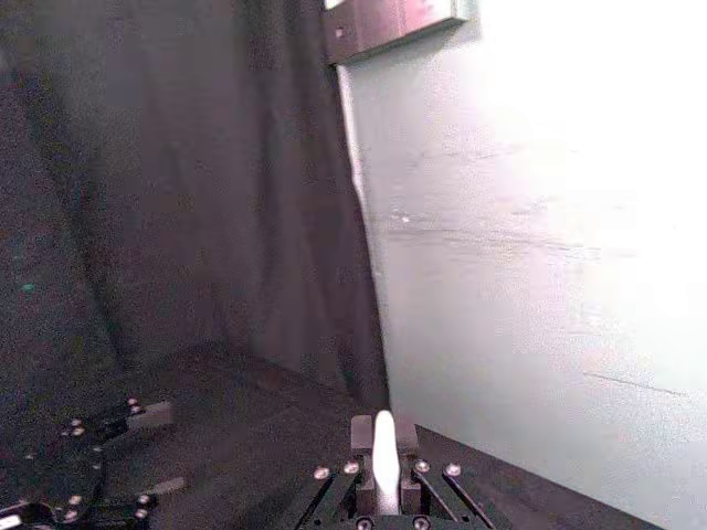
lens-to-point at (117, 116) distance - 685 millimeters.
the point at (117, 116) to the point at (295, 417) dist - 542 millimeters.
estimated depth of the point at (423, 98) - 723 millimeters.
the point at (22, 246) depth from viewpoint - 633 millimeters.
depth to the point at (295, 417) - 544 millimeters.
the point at (381, 189) distance to camera - 841 millimeters.
measured depth of the point at (80, 50) - 643 millimeters.
the point at (582, 486) depth from viewpoint - 710 millimeters.
